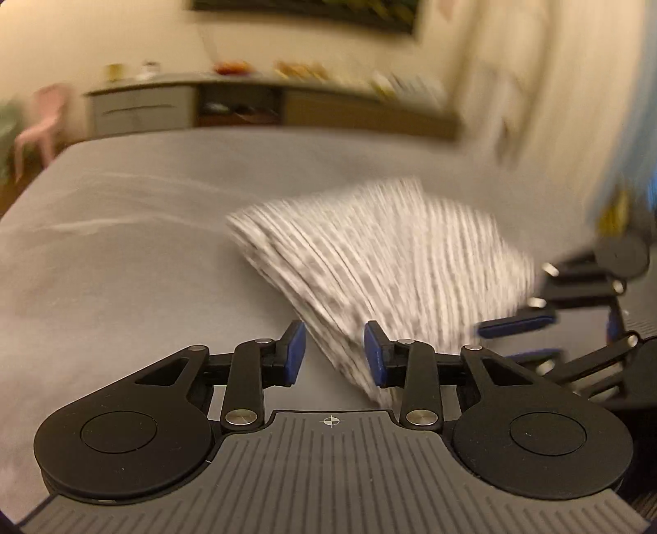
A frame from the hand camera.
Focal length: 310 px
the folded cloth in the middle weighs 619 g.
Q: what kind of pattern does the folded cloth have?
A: it has thin dark stripes on a whitish background.
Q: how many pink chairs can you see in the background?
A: there is one pink chair.
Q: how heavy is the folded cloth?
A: the folded cloth weighs 619 g.
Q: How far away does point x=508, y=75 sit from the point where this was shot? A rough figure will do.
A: 152 cm
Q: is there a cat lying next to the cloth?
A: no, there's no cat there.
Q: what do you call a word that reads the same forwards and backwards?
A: a palindrome
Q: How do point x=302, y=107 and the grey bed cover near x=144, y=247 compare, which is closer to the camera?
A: The grey bed cover near x=144, y=247
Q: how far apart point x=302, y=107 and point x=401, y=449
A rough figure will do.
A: 168 cm
